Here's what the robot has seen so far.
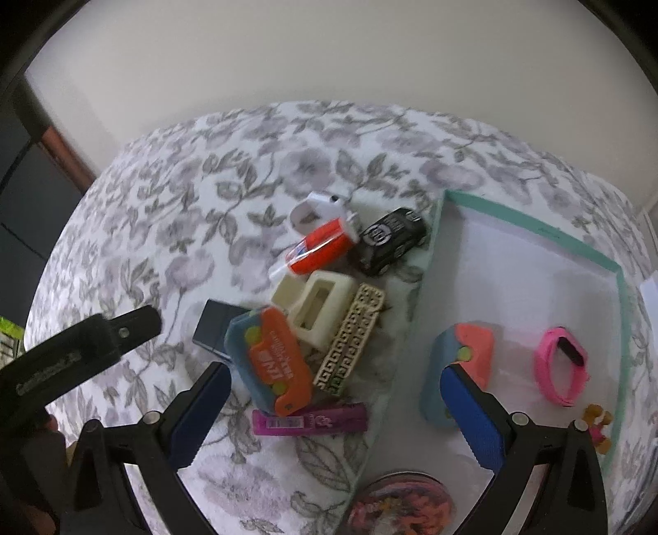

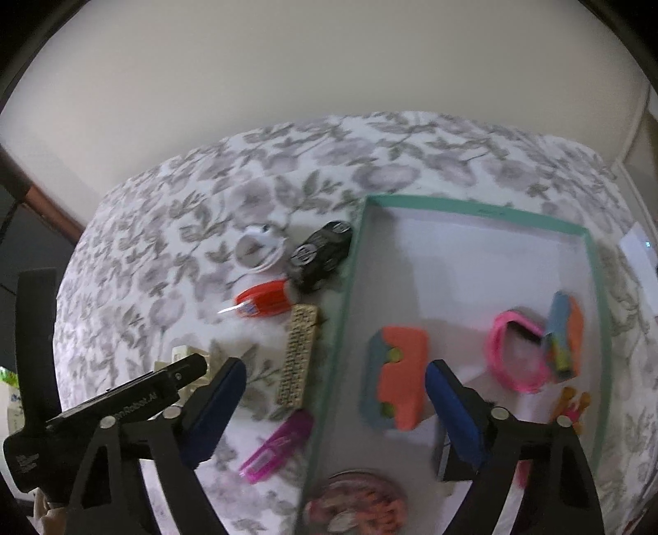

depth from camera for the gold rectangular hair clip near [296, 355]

Somewhere near 18.3 cm.

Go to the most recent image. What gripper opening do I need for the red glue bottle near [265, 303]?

The red glue bottle near [265, 303]: about 2.6 cm.

